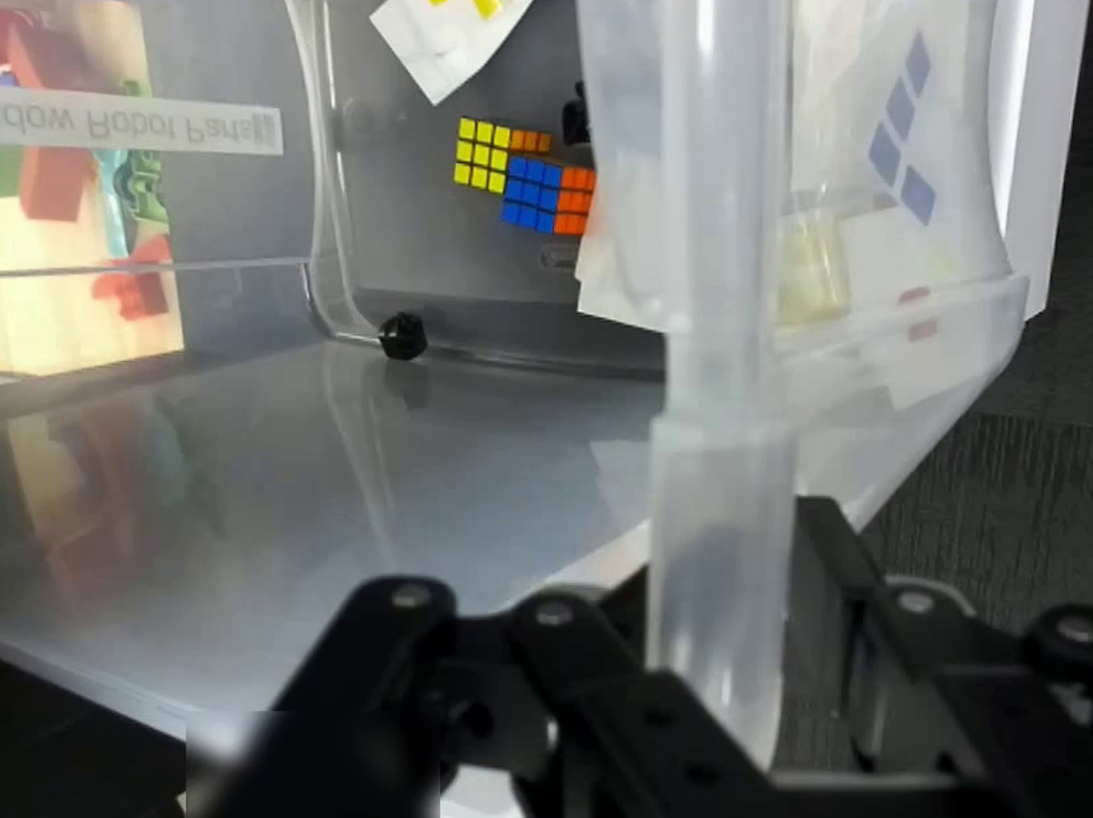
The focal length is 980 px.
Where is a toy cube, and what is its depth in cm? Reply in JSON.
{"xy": [547, 191], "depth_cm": 40.8}
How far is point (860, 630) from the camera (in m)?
0.131
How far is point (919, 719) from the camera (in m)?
0.108
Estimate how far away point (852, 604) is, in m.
0.134
